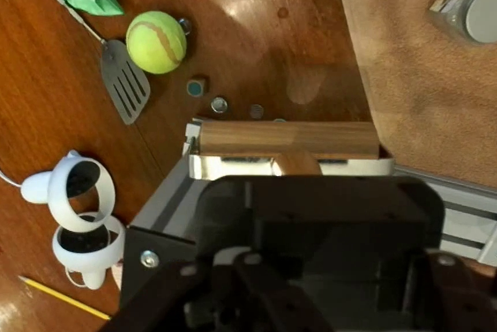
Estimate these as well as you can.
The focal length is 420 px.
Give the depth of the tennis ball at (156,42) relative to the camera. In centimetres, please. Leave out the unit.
43.3
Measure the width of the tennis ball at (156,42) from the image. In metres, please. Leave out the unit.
0.063
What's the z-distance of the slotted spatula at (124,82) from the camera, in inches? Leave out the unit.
19.5
